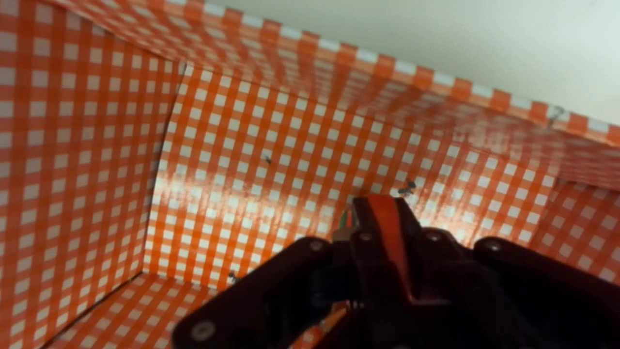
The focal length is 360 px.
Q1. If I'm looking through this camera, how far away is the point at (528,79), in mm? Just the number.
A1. 183

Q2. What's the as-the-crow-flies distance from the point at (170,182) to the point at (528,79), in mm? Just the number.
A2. 201

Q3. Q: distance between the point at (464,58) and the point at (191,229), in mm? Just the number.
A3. 180

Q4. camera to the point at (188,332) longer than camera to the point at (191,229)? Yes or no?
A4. no

